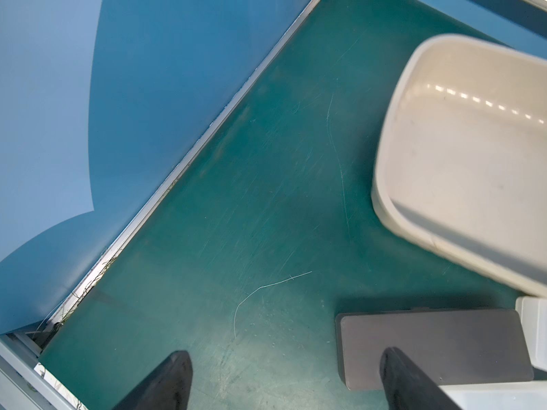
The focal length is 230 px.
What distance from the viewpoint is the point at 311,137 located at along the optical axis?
31.0 cm

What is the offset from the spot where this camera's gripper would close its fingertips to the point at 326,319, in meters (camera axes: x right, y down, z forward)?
(0.054, 0.067, 0.157)

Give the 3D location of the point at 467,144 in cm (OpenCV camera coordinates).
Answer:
(26.0, -7.6, 29.2)

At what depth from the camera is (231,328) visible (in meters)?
0.255

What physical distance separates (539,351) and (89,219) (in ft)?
1.643

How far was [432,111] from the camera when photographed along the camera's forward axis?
1.011 ft

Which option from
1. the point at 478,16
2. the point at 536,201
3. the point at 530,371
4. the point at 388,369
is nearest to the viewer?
the point at 388,369

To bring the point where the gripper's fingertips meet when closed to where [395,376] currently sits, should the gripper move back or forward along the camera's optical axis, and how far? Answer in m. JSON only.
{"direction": "back", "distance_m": 0.019}

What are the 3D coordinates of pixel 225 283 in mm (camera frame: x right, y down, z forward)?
(-55, 85, 267)

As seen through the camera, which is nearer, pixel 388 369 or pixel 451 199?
pixel 388 369

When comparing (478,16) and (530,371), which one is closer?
(530,371)

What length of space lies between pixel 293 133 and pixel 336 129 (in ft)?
0.192

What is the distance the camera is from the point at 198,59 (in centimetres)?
28.4

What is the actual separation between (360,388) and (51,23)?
384mm

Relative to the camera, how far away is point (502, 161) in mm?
283

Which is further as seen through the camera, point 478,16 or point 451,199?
point 478,16

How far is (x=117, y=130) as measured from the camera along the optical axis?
24.6cm

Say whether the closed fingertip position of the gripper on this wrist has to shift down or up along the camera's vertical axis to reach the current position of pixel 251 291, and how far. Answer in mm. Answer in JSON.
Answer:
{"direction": "down", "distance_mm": 41}

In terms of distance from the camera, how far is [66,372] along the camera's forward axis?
257 millimetres

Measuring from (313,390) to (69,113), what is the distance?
333mm

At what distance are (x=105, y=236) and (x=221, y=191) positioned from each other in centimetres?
14.2

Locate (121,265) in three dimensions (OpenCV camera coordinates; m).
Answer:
(-0.177, 0.068, 0.280)

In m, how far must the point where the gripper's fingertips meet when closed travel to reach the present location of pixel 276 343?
0.178

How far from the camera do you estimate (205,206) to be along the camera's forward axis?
292 mm

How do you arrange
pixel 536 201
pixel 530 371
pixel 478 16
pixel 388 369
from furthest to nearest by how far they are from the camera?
pixel 478 16 → pixel 536 201 → pixel 530 371 → pixel 388 369

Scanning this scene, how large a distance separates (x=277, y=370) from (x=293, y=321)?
0.048 m

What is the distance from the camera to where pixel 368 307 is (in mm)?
250
